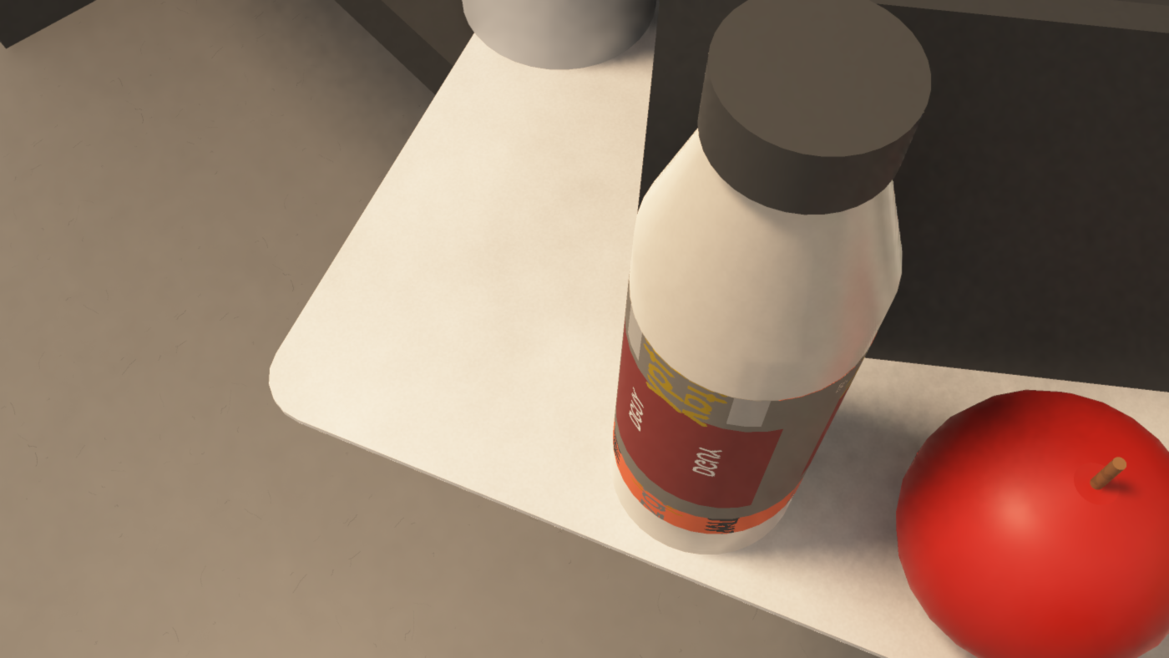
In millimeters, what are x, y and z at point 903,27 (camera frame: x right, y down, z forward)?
(44, -42, 156)

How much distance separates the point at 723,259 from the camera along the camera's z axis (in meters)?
0.169

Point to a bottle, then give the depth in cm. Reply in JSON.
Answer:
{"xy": [762, 267], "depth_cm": 16.7}

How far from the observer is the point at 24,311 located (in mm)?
1066

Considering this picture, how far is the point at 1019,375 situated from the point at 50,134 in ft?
3.674

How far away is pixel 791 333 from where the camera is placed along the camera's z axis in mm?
175

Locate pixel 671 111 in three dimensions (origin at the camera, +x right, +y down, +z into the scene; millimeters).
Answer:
(17, -42, 216)

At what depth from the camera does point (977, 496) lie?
0.221 meters

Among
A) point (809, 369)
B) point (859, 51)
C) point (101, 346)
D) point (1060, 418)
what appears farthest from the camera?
point (101, 346)

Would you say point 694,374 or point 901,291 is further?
point 901,291

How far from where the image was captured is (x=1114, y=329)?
265mm

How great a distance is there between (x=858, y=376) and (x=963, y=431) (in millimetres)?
56

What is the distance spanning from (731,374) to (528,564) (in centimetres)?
79.9

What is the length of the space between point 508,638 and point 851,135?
0.834 m

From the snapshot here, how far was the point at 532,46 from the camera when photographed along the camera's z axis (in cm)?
32.8

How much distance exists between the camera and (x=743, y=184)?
6.14 inches

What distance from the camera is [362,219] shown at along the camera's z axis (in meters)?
0.308

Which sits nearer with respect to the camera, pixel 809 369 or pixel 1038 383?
pixel 809 369
